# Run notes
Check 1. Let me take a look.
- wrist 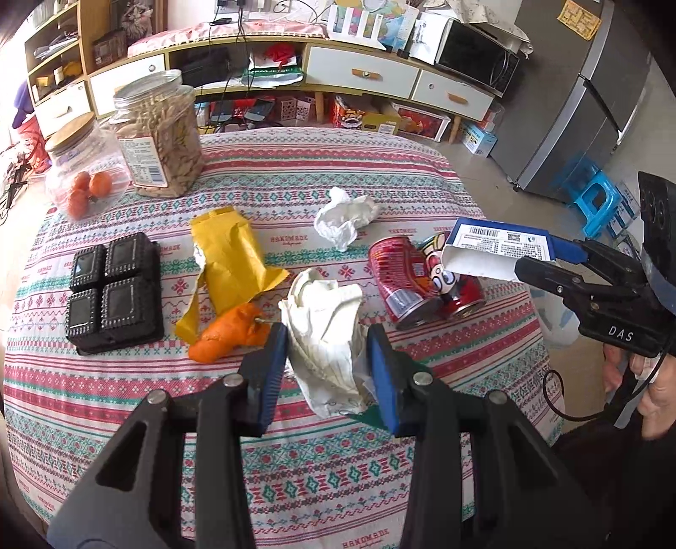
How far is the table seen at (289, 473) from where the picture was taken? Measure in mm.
154
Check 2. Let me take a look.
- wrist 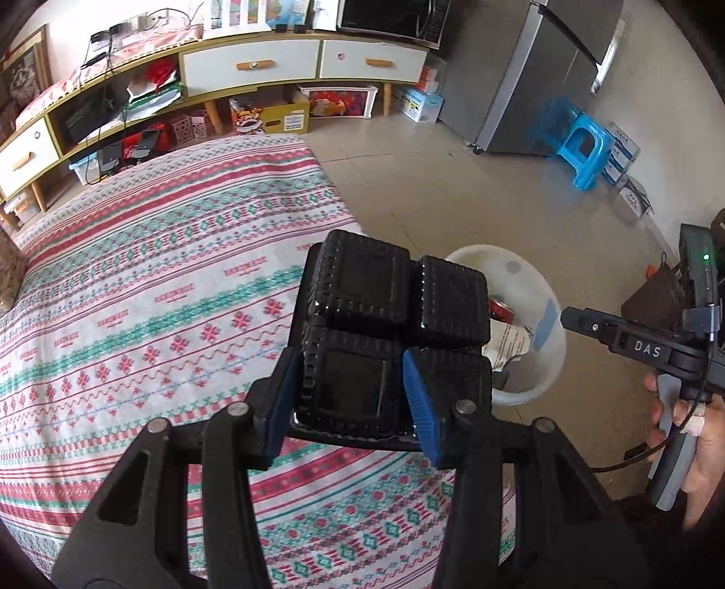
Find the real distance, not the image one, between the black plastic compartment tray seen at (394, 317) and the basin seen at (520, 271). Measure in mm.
278
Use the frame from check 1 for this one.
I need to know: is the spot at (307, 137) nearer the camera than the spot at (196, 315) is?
Nope
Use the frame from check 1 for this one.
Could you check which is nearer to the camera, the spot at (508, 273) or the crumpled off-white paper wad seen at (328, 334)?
crumpled off-white paper wad seen at (328, 334)
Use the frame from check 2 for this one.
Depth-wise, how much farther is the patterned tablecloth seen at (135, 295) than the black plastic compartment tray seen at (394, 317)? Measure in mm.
77
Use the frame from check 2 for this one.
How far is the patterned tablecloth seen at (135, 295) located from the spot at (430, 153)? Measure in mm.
1102
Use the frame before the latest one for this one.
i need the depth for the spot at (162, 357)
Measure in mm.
183
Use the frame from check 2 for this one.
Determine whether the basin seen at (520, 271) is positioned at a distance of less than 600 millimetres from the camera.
Yep
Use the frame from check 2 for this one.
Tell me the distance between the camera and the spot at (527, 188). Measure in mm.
1035
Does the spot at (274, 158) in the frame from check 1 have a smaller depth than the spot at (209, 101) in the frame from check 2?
Yep
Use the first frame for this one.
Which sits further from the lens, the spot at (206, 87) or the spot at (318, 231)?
spot at (206, 87)
